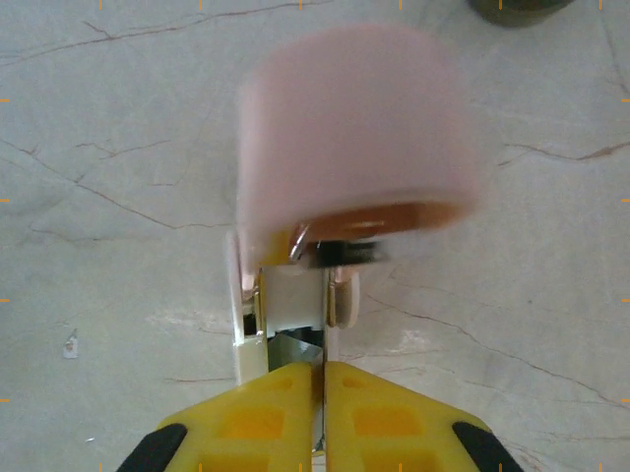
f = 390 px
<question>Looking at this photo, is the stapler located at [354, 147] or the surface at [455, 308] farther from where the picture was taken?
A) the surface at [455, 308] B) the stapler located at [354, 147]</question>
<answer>A)</answer>
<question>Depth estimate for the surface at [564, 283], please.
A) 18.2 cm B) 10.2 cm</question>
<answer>B)</answer>
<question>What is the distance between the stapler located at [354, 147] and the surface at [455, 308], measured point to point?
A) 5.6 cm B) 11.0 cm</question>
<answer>A)</answer>
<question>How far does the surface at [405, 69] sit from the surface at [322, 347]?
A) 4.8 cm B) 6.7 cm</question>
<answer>B)</answer>
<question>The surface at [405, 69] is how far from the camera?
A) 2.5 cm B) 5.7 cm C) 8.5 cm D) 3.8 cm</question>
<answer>C)</answer>
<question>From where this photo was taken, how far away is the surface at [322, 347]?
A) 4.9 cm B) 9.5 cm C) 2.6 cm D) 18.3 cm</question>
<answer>B)</answer>
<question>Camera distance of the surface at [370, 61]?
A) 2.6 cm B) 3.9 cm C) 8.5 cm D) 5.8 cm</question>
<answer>C)</answer>
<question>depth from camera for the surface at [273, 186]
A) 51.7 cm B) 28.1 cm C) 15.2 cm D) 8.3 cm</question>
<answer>D)</answer>
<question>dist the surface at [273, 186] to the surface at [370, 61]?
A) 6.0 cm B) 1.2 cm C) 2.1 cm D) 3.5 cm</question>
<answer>D)</answer>
